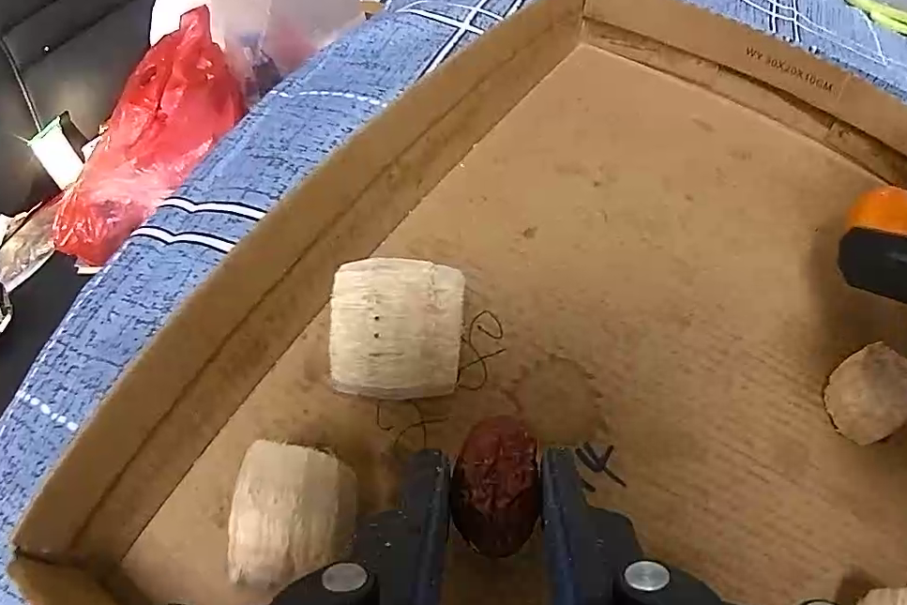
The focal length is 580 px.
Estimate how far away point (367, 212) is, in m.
0.17
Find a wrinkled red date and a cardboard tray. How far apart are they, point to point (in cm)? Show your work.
Wrinkled red date: pixel (495, 484), depth ≈ 11.3 cm
Cardboard tray: pixel (641, 174), depth ≈ 20.3 cm
Offset across the image ≈ 10.1 cm
Depth offset = 20.3 - 11.3 = 9.0 cm
Straight-line distance = √(offset across the image² + depth offset²) = √(10.1² + 9.0²) = 13.5 cm
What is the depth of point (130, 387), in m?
0.11
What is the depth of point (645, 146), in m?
0.21
